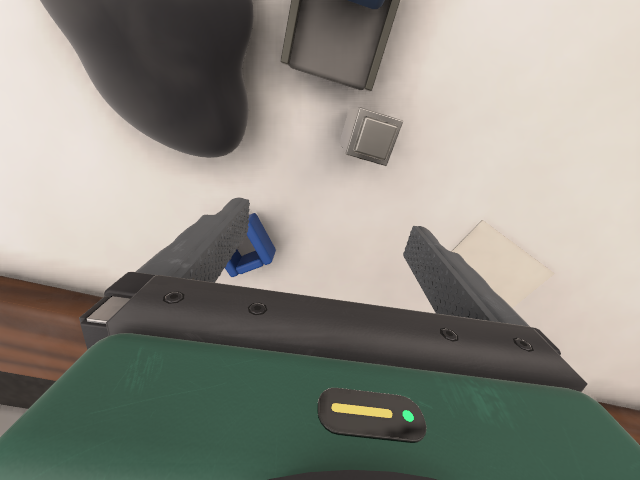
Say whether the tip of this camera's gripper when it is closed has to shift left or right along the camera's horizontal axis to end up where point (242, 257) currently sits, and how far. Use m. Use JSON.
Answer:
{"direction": "left", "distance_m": 0.092}

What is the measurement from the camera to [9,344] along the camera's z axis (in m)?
0.308

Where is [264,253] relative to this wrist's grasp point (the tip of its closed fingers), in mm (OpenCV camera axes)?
(-63, 22, 86)

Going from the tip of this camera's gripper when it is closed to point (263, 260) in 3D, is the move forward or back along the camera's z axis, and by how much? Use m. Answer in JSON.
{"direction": "forward", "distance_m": 0.089}

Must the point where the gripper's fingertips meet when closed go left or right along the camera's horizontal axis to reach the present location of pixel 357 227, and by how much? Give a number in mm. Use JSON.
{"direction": "right", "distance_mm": 34}

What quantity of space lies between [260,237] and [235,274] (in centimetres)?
5.0

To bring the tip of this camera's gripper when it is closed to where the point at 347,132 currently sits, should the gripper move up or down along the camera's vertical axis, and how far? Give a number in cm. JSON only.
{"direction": "up", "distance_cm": 7.2}

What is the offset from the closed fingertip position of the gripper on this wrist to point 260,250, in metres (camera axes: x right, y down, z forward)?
(-0.066, 0.018, 0.084)

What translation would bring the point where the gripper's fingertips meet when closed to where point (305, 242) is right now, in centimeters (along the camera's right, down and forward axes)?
(-2.3, 1.1, 11.3)

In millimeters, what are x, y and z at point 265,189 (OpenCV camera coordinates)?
(-55, -51, 273)

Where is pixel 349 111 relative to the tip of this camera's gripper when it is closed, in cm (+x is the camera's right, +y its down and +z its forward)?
(1.8, -10.0, 4.1)

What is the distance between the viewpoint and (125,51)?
183 mm

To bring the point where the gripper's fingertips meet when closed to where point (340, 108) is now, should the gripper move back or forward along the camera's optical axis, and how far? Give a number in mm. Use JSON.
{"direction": "forward", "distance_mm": 55}

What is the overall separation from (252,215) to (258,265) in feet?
0.170

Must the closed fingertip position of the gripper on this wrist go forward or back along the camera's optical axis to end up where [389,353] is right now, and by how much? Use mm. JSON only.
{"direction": "back", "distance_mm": 124}

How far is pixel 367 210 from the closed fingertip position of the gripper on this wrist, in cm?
10.8

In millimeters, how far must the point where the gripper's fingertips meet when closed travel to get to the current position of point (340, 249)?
119

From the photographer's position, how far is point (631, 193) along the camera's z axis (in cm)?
27.1

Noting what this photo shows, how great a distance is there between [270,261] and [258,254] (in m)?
0.014

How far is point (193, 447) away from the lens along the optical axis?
39mm
